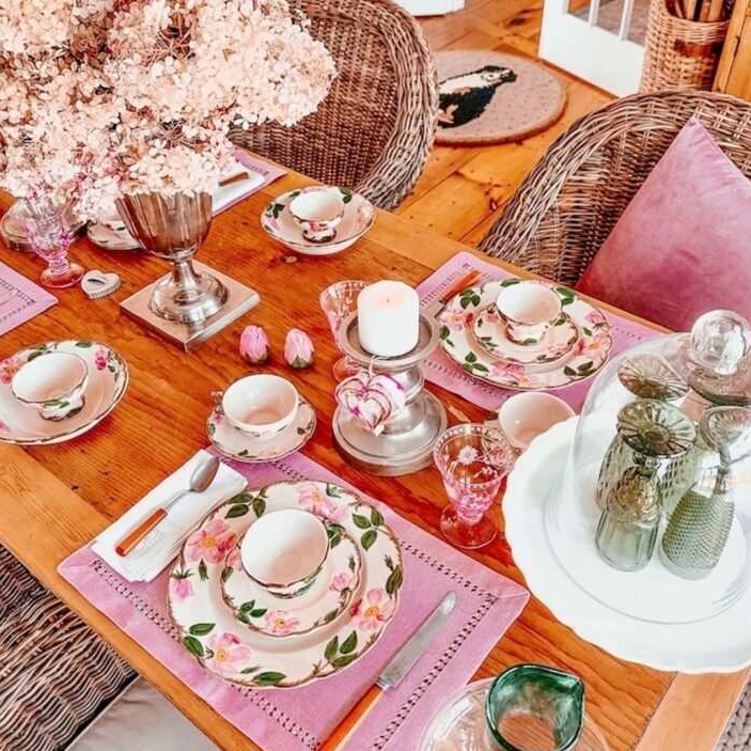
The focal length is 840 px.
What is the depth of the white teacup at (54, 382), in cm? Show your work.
Edges: (10, 386), (86, 386)
Physical span across the line of sight ~ 9.9 cm
Span in pixels = 86 - 10 = 76 px
Depth = focal length * physical span / span in pixels = 840 * 9.9 / 76 = 109.4 cm
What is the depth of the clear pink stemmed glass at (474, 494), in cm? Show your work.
Edges: (487, 423), (456, 546)
Physical span across the line of sight ~ 14.3 cm
Span in pixels = sqrt((487 - 456)**2 + (546 - 423)**2) = 127 px
Depth = focal length * physical span / span in pixels = 840 * 14.3 / 127 = 94.6 cm
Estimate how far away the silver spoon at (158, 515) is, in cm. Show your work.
Edges: (121, 557), (218, 460)
Physical span across the line of sight ~ 15.7 cm
Span in pixels = sqrt((218 - 121)**2 + (557 - 460)**2) = 137 px
Depth = focal length * physical span / span in pixels = 840 * 15.7 / 137 = 96.3 cm
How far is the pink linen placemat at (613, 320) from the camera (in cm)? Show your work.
Edges: (420, 284), (613, 358)
Physical span across the line of sight ~ 28.5 cm
Span in pixels = sqrt((613 - 420)**2 + (358 - 284)**2) = 207 px
Depth = focal length * physical span / span in pixels = 840 * 28.5 / 207 = 115.7 cm
